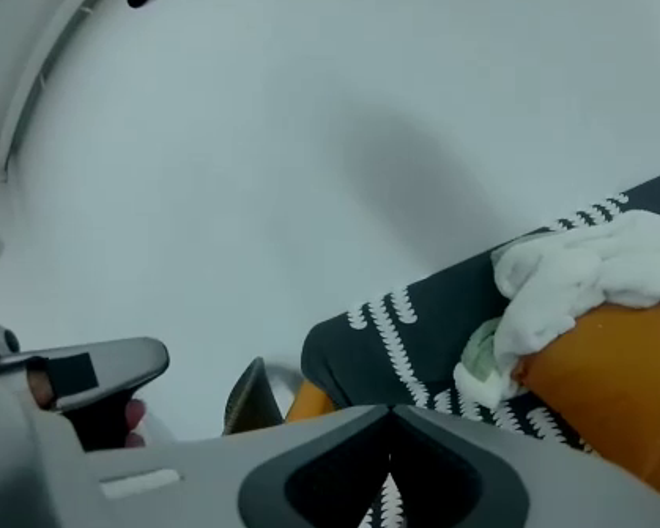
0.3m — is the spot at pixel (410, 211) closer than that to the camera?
no
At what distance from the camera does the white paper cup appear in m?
I'd need a view that shows the white paper cup, and this one doesn't.
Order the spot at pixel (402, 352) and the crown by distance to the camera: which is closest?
I'd need a view that shows the crown, and this one doesn't.
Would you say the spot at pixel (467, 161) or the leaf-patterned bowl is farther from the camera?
The camera can't see the leaf-patterned bowl from here.
